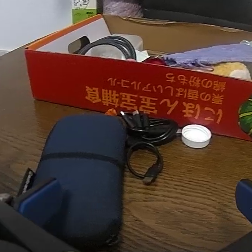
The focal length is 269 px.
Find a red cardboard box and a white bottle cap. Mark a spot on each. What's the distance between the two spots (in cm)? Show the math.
Red cardboard box: at (166, 94), depth ≈ 27.6 cm
White bottle cap: at (196, 136), depth ≈ 26.9 cm
Difference across the image ≈ 5.2 cm
Depth difference = 27.6 - 26.9 = 0.7 cm
Total distance = √(difference across the image² + depth difference²) = √(5.2² + 0.7²) = 5.2 cm
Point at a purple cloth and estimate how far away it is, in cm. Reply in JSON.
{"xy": [216, 57], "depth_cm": 30.9}
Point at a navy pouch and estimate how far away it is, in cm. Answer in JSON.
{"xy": [80, 174], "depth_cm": 18.8}
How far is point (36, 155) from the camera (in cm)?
24.7
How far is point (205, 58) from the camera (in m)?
0.306
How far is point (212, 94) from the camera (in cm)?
26.1
